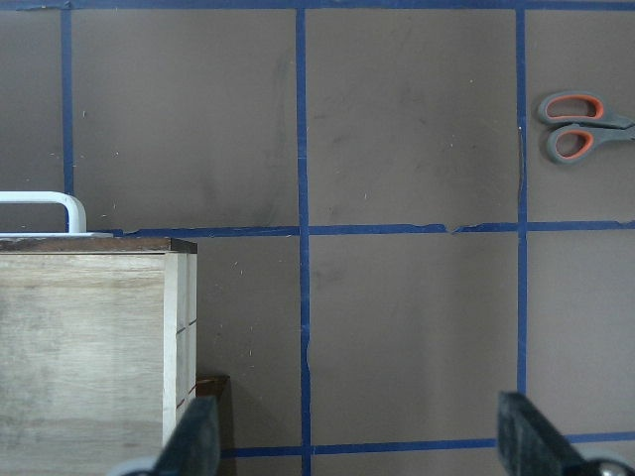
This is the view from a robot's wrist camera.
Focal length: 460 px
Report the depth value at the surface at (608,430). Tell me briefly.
0.512 metres or so.
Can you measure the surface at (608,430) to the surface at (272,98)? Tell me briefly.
Around 0.521 metres, point to point.
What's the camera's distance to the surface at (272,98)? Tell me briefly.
0.484 metres.
